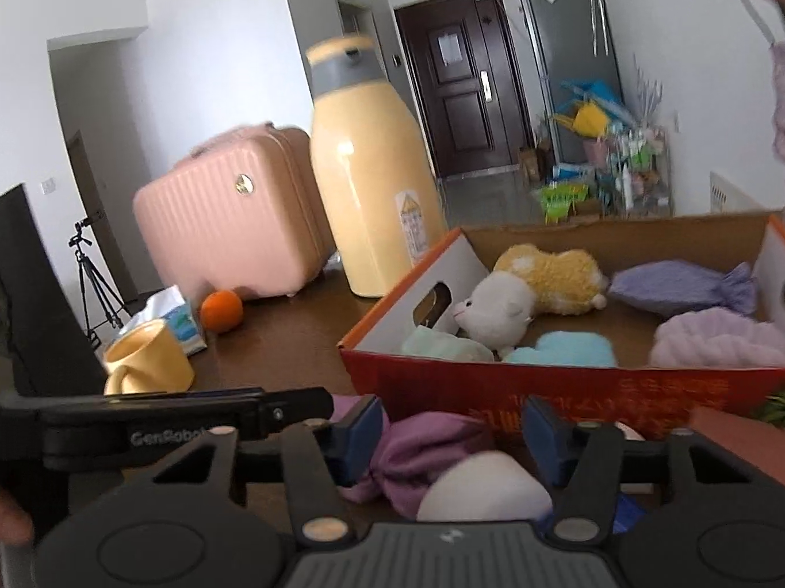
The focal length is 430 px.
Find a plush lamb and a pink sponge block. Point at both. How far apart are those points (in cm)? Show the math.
Plush lamb: pixel (509, 302), depth ~ 33.3 cm
Pink sponge block: pixel (780, 457), depth ~ 14.7 cm
Offset in the image plane ~ 13.2 cm
Depth offset = 33.3 - 14.7 = 18.6 cm
Distance = sqrt(offset in the image plane**2 + depth offset**2) = sqrt(13.2**2 + 18.6**2) = 22.8 cm
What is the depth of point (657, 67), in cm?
155.7
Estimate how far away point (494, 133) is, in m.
4.35
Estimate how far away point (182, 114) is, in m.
2.56
